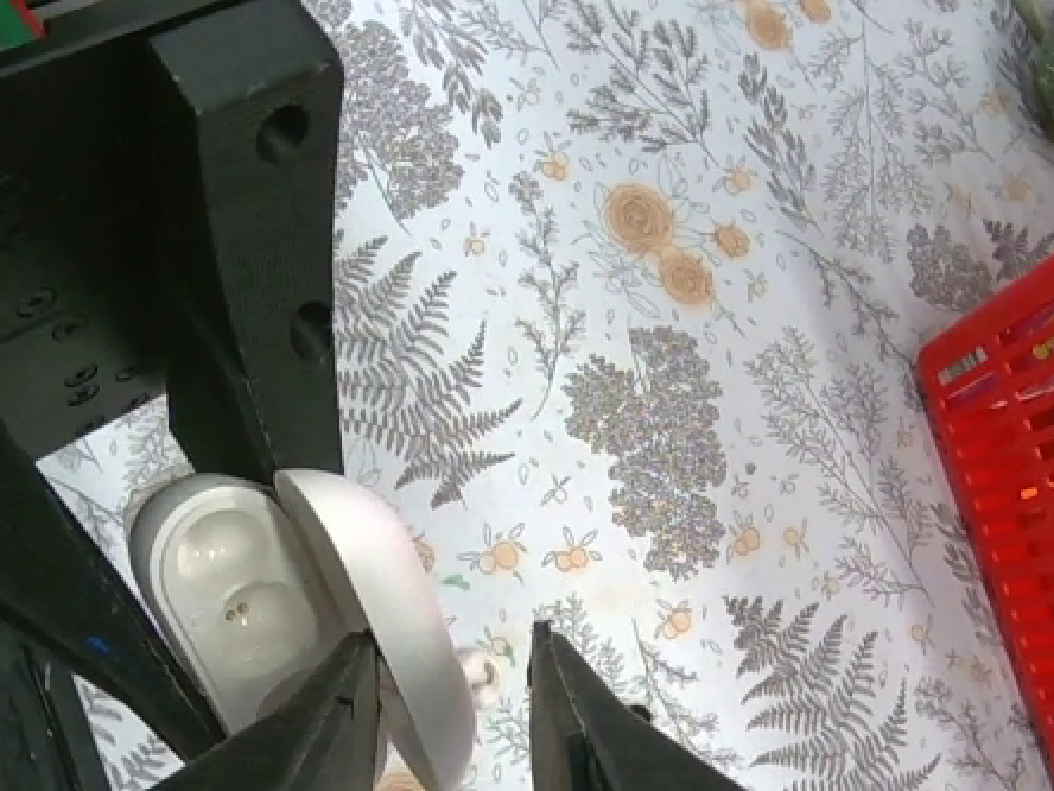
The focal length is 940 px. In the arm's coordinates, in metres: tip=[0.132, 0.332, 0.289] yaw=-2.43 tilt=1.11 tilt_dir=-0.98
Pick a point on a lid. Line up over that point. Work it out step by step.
Lid: pixel (364, 557)
Spot straight below the gripper: (455, 653)
Offset right in the image ~ -0.017 m
Offset up in the image ~ 0.013 m
Image right, in the arm's axes = (cos(yaw), sin(yaw)) = (cos(-2.43), sin(-2.43)) = (-0.757, -0.653)
Image up, in the arm's axes = (-sin(yaw), cos(yaw)) = (0.653, -0.757)
Move = offset right * image right + offset up * image up = -0.017 * (-0.757, -0.653) + 0.013 * (0.653, -0.757) = (0.021, 0.001) m
New position = tip + move = (0.132, 0.332) + (0.021, 0.001) = (0.153, 0.333) m
Length of the move = sqrt(0.021**2 + 0.001**2) = 0.021 m
Lined up to begin with (within 0.02 m)? 0.021 >= 0.02, so no
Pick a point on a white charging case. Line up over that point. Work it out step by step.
White charging case: pixel (255, 580)
Spot straight below the gripper: (455, 653)
Offset right in the image ~ -0.032 m
Offset up in the image ~ 0.010 m
Image right, in the arm's axes = (cos(yaw), sin(yaw)) = (cos(-2.43), sin(-2.43)) = (-0.757, -0.653)
Image up, in the arm's axes = (-sin(yaw), cos(yaw)) = (0.653, -0.757)
Move = offset right * image right + offset up * image up = -0.032 * (-0.757, -0.653) + 0.010 * (0.653, -0.757) = (0.031, 0.013) m
New position = tip + move = (0.132, 0.332) + (0.031, 0.013) = (0.163, 0.345) m
Length of the move = sqrt(0.031**2 + 0.013**2) = 0.034 m
Lined up to begin with (within 0.02 m)? 0.034 >= 0.02, so no
